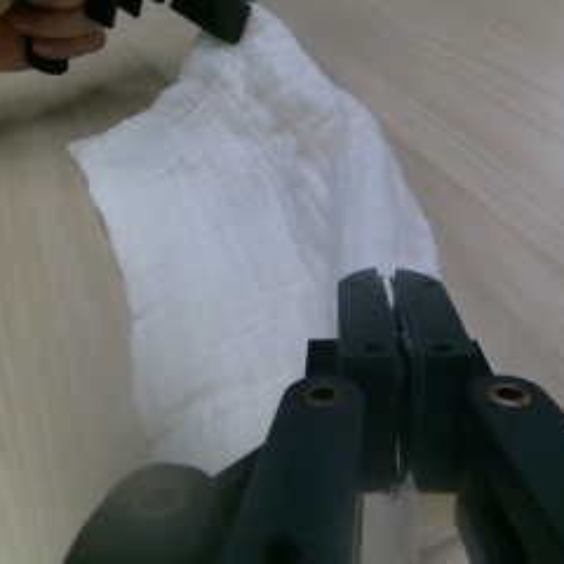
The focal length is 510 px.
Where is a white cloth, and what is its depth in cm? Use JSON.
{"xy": [254, 200], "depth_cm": 24.1}
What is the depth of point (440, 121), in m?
0.27
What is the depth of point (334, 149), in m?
0.21
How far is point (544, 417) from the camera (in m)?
0.07
